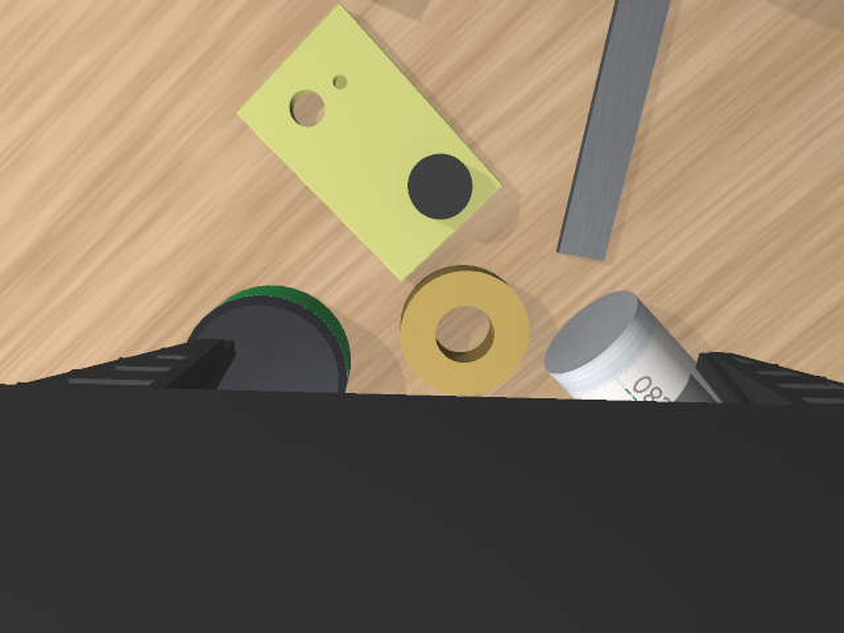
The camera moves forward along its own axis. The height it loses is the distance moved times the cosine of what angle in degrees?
14 degrees.
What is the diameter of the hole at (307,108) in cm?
1.8 centimetres.
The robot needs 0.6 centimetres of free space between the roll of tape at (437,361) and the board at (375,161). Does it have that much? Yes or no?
Yes.
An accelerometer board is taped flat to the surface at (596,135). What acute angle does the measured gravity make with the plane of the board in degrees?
90 degrees.
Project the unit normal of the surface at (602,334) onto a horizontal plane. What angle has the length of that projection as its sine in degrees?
90 degrees.
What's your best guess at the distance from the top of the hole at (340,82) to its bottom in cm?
1.1 centimetres.
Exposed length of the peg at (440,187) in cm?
1.4 centimetres.
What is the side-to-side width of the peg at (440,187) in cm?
3.2 centimetres.
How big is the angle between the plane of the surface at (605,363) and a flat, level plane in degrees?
11 degrees.
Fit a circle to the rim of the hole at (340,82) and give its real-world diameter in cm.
0.7 centimetres.
